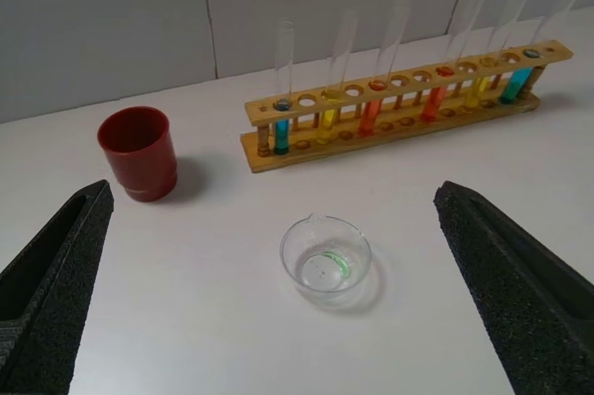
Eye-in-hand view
Horizontal centring requires the test tube rack near (x=398, y=124) to move toward the left.
The horizontal direction the test tube rack near (x=398, y=124) must move in the image to reach the dark red cup near (x=133, y=134) is left.
If the robot picked up the emptied test tube near (x=377, y=84), it would carry it to the dark red cup near (x=133, y=134) by moving it to the left in the frame.
